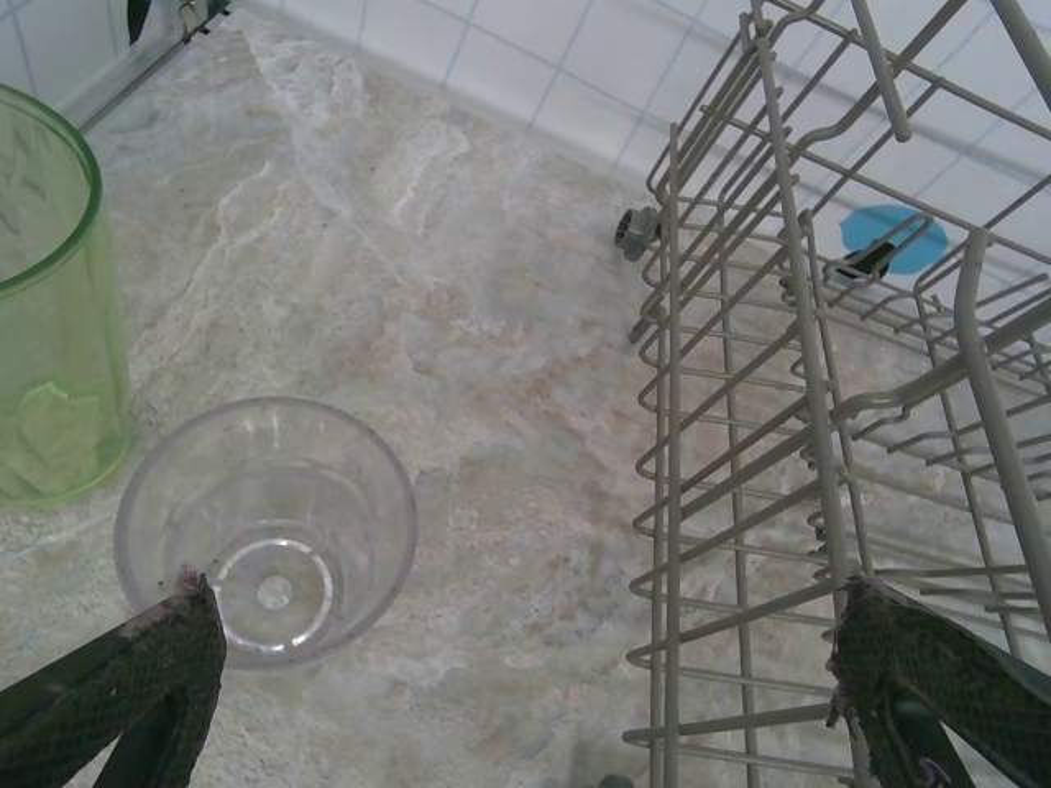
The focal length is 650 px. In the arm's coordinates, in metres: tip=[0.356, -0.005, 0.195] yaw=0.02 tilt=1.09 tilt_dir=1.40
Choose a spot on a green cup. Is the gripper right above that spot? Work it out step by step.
Green cup: at (50, 296)
Spot straight below the gripper: (360, 738)
Error right in the picture ≈ -0.105 m
Error up in the picture ≈ 0.083 m
Picture right, in the arm's axes = (cos(yaw), sin(yaw)) = (cos(0.02), sin(0.02)) = (1.000, 0.020)
Picture up, in the arm's axes = (-sin(yaw), cos(yaw)) = (-0.020, 1.000)
Move = error right × picture right + error up × picture up = -0.105 × (1.000, 0.020) + 0.083 × (-0.020, 1.000) = (-0.107, 0.081) m
Goal = tip + move = (0.356, -0.005) + (-0.107, 0.081) = (0.249, 0.076) m
Length of the move = √((-0.107)² + 0.081²) = 0.134 m
Lined up (within 0.02 m)? 0.134 ≥ 0.02, so no
